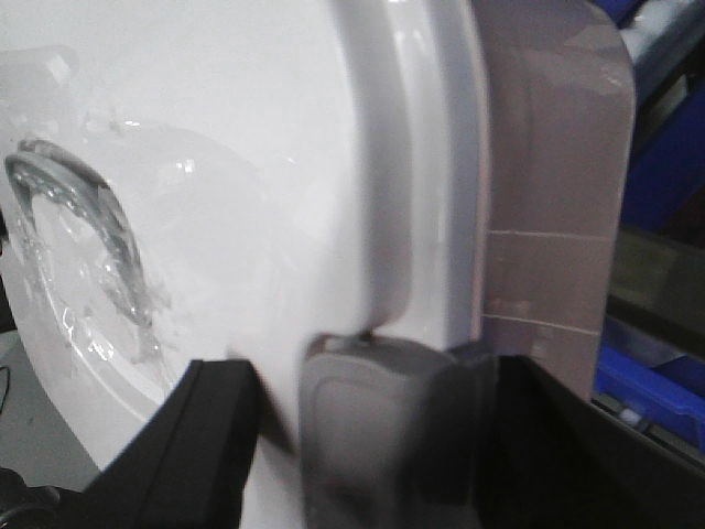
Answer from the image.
**Which sits in front relative to the camera, the spot at (418, 40) or the spot at (224, 211)?**
The spot at (418, 40).

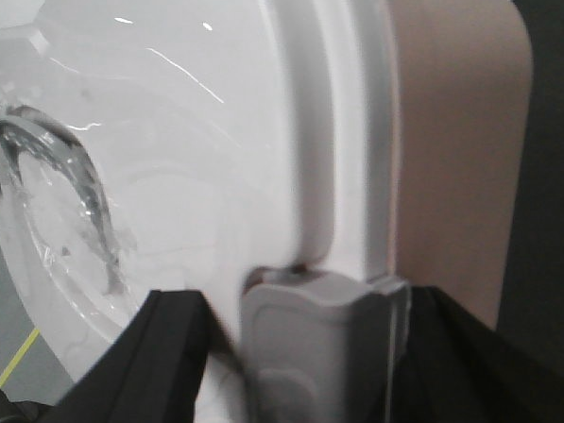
**Which sits in front relative to the camera, the spot at (8, 258) or the spot at (389, 341)?**
The spot at (389, 341).

